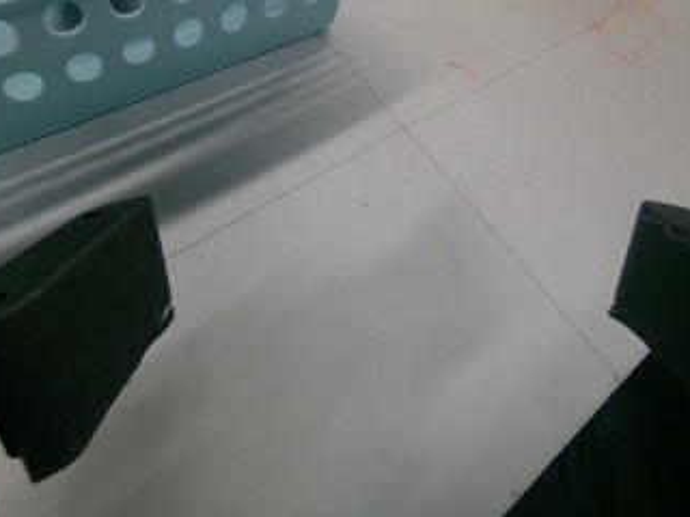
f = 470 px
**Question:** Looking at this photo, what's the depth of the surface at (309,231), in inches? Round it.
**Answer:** 6 inches.

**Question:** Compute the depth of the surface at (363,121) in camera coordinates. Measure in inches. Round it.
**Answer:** Approximately 6 inches.

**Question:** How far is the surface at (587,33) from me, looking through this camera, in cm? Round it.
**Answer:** About 21 centimeters.

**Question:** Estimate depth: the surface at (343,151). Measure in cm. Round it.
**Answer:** 16 centimeters from the camera.

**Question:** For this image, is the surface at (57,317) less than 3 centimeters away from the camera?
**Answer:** No

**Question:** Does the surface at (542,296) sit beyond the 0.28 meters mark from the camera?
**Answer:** No

